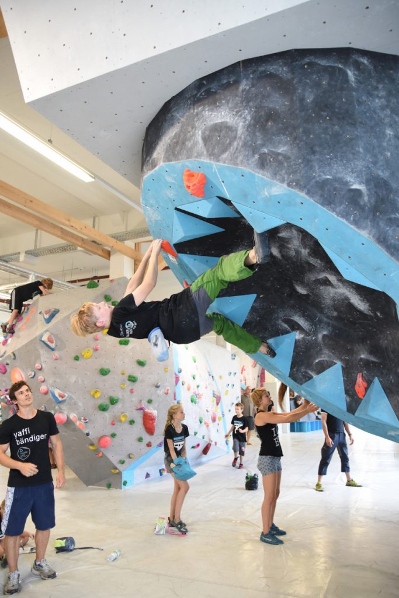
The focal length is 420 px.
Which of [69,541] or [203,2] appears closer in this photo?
[203,2]

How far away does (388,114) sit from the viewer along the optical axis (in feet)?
5.92

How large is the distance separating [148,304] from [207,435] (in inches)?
237

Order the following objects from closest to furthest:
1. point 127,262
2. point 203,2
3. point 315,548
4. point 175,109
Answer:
point 203,2 → point 175,109 → point 315,548 → point 127,262

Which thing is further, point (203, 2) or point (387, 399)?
point (387, 399)

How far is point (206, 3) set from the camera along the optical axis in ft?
5.73

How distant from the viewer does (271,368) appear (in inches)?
131

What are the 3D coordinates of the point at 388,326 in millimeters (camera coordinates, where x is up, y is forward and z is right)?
(-176, 2688, 1201)

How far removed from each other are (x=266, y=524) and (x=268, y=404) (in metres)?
1.02

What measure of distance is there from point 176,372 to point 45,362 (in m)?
2.08

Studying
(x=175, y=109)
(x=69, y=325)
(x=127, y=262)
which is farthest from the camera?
(x=127, y=262)

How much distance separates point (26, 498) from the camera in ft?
9.80

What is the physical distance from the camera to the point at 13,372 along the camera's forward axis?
5488 millimetres

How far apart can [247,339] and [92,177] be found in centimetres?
471

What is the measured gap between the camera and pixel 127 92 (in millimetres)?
2104

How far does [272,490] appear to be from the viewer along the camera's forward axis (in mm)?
3684

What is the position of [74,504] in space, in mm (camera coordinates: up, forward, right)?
(-2527, 5199, -1534)

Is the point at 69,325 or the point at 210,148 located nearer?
the point at 210,148

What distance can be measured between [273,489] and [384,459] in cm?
548

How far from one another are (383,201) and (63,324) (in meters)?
4.71

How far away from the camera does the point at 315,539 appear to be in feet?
12.3

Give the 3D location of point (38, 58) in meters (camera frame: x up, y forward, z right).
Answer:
(1.21, 2.14, -0.81)

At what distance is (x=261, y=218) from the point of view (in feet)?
6.45
